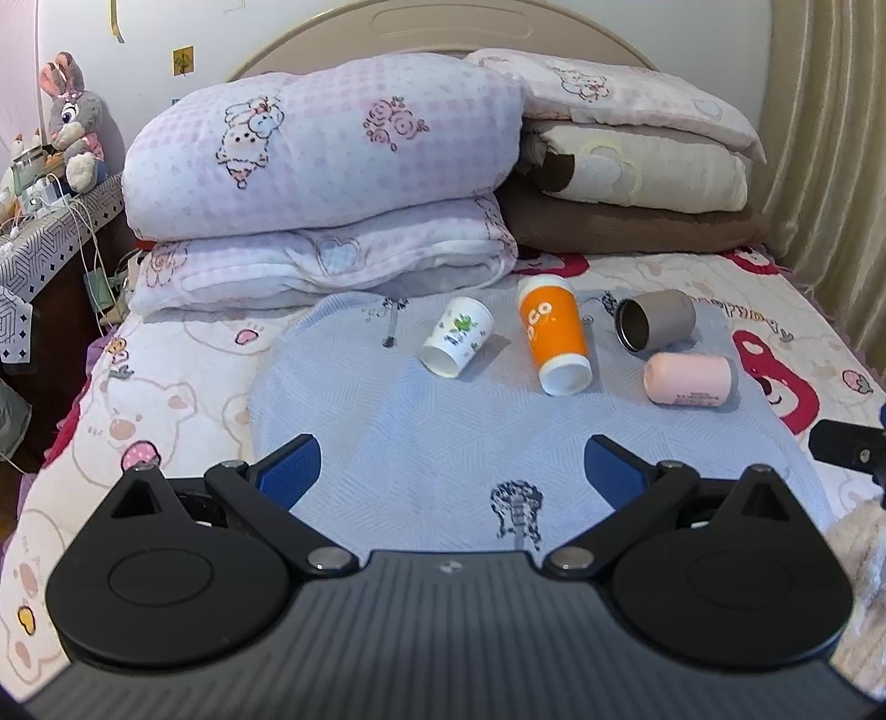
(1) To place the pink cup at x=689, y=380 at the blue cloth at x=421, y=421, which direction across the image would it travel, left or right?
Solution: left
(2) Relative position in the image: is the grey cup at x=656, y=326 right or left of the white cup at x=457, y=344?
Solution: right
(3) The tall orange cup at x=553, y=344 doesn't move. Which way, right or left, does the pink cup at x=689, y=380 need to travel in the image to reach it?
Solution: left
